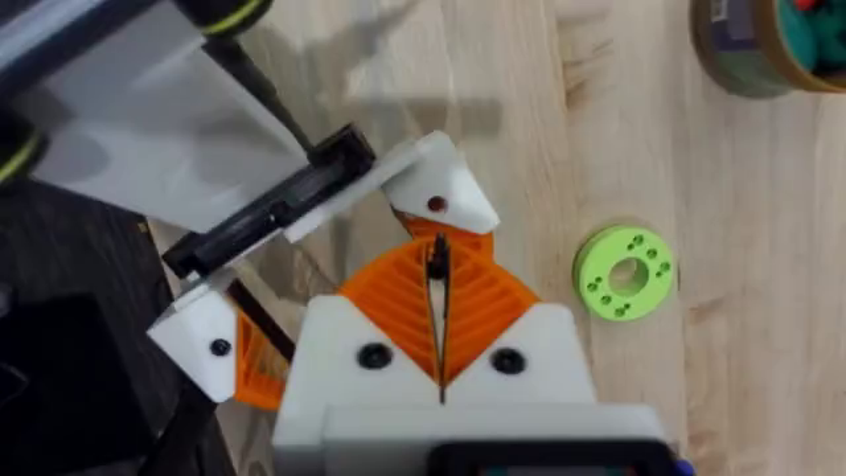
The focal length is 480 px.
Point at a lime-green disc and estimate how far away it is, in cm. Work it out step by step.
Location: (624, 270)
Endpoints: (574, 273), (674, 273)
Apparent size = 674 - 574 = 100 px
Real size ≈ 9.2 cm
Depth = focal length * real size / apparent size = 480 * 9.2 / 100 = 44.2 cm
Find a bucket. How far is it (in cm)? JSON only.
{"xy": [756, 37], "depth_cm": 33.5}
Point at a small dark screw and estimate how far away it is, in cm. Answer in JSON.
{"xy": [374, 355], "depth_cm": 14.1}
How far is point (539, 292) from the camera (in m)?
0.446
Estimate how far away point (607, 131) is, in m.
0.417
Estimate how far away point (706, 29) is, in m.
0.386
